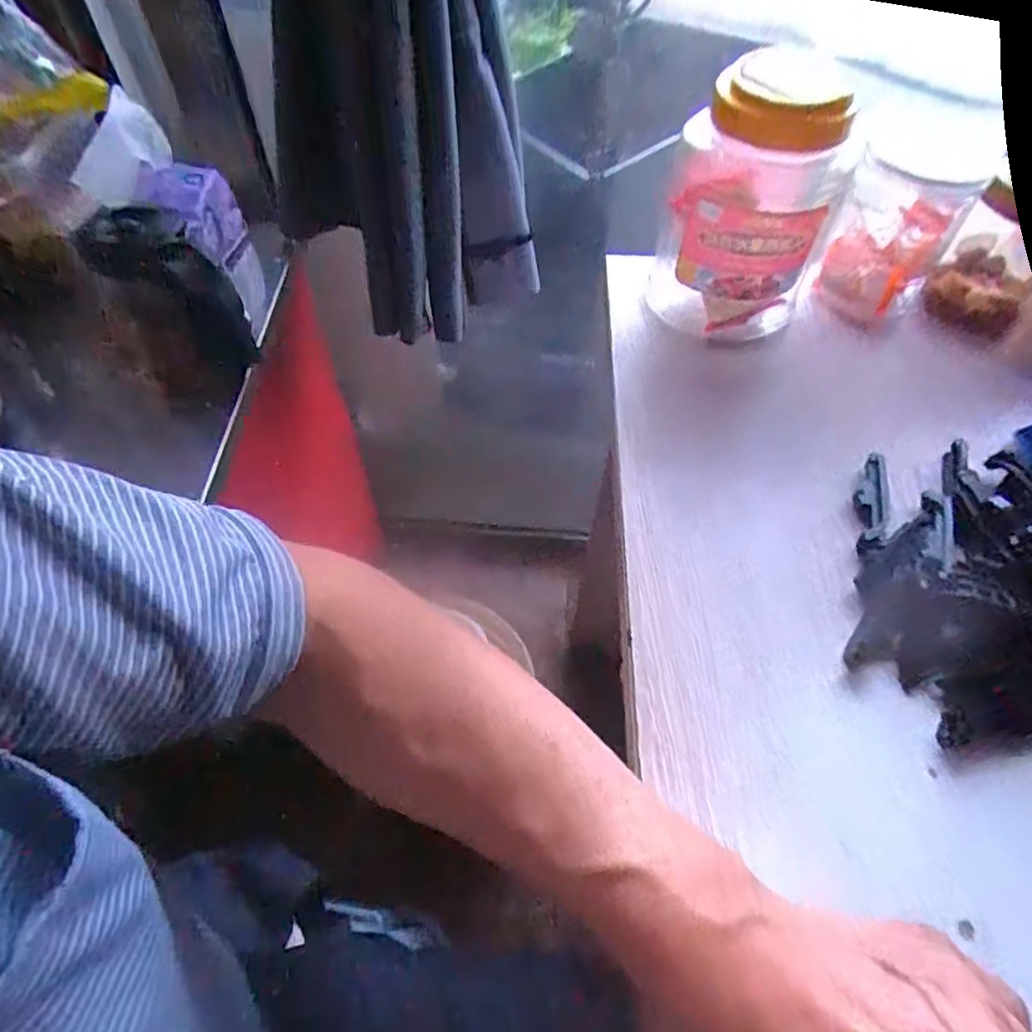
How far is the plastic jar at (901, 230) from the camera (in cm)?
47.0
